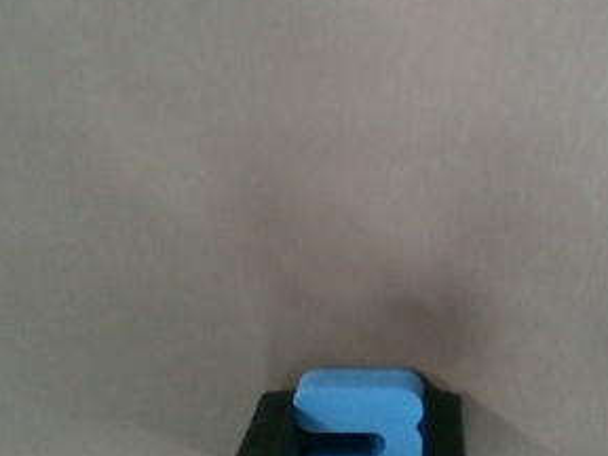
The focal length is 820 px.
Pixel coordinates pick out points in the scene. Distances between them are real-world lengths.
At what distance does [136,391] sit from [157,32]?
69 millimetres

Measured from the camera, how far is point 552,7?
135 millimetres

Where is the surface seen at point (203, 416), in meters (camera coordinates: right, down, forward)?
(-0.019, 0.036, 0.166)

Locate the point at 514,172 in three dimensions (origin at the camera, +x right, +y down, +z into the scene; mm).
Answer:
(38, -10, 144)

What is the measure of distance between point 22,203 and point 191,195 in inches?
1.25

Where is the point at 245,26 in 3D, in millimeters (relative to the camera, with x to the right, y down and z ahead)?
(-10, -35, 144)

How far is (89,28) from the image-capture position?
0.148 m

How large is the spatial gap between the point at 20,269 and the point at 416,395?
3.07 inches

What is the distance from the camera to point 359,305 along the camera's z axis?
0.508 feet

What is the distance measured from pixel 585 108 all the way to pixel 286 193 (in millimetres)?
56

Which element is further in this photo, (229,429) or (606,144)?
(229,429)

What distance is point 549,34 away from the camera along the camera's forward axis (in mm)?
136

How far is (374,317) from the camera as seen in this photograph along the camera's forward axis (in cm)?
15.5

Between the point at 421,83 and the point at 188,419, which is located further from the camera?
the point at 188,419

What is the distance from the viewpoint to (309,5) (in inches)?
5.56

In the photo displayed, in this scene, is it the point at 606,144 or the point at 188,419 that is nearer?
the point at 606,144

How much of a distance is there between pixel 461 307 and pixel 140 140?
6.6 centimetres

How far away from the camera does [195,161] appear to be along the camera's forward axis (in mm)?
152

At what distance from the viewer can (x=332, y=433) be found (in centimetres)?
16.0

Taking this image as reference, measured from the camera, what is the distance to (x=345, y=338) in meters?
0.157
